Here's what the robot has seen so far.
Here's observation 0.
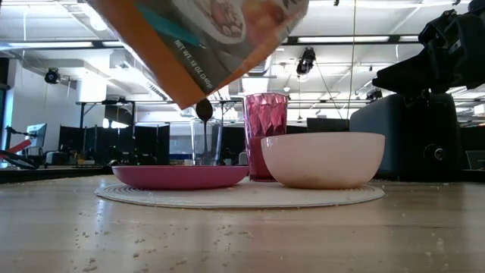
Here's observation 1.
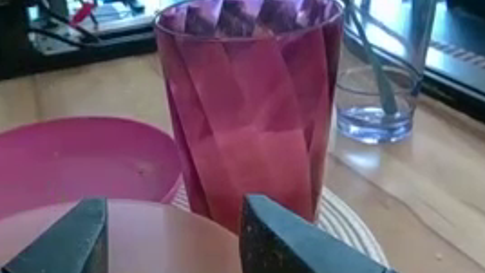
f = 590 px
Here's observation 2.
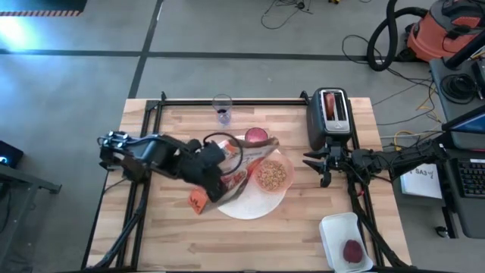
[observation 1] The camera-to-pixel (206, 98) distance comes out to 273 millimeters.
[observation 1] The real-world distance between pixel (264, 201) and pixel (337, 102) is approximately 415 millimeters.
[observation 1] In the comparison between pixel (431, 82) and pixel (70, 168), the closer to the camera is pixel (70, 168).
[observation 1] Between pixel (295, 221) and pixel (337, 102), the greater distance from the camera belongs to pixel (337, 102).
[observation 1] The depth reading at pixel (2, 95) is 644 millimeters.
